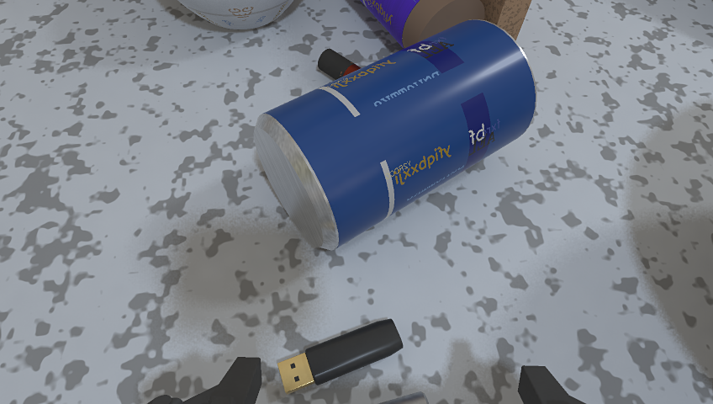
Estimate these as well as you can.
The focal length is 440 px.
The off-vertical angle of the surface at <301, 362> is 90 degrees.
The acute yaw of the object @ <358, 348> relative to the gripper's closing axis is 23 degrees.
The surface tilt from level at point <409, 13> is 60 degrees.
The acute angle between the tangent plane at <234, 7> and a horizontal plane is 67 degrees.
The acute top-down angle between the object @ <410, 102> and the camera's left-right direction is 35 degrees.
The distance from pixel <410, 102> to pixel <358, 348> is 0.102 m.
